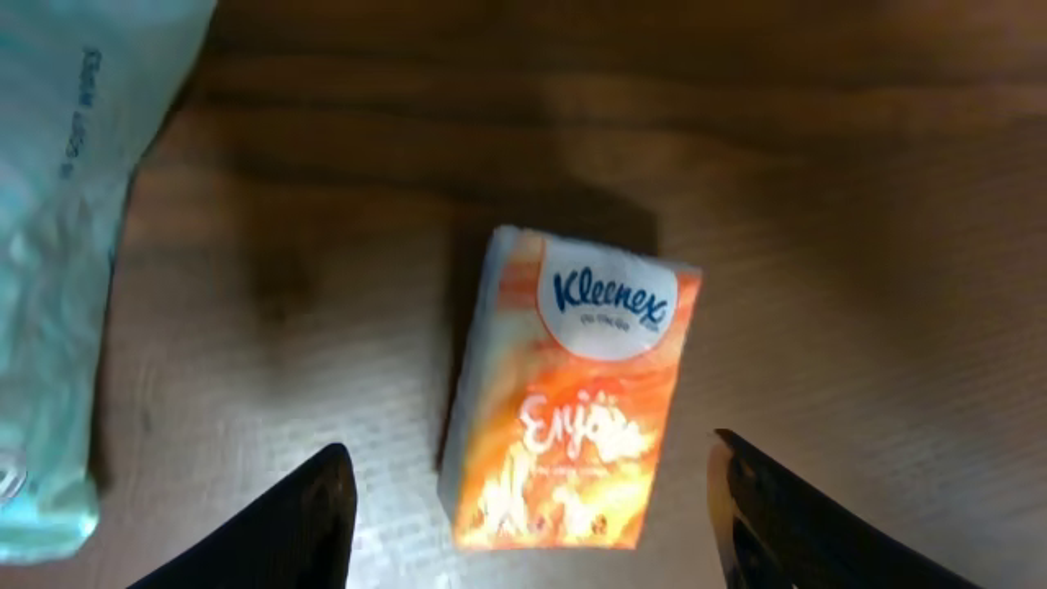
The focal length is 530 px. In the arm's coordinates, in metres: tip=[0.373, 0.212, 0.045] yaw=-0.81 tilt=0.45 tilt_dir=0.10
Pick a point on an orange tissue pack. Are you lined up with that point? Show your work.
Orange tissue pack: at (571, 393)
Where the gripper would land: (492, 447)
Gap right in the image: about 0.017 m
Gap up in the image: about 0.012 m
Image right, in the arm's axes = (cos(yaw), sin(yaw)) = (cos(-0.81), sin(-0.81)) = (0.689, -0.724)
Image up, in the arm's axes = (-sin(yaw), cos(yaw)) = (0.724, 0.689)
Move = gap right * image right + gap up * image up = 0.017 * (0.689, -0.724) + 0.012 * (0.724, 0.689) = (0.020, -0.004) m
New position = tip + move = (0.373, 0.212) + (0.020, -0.004) = (0.393, 0.208) m
Length of the move = sqrt(0.020^2 + (-0.004)^2) = 0.02040 m
Lined up (within 0.02 m)? 0.02040 >= 0.02, so no
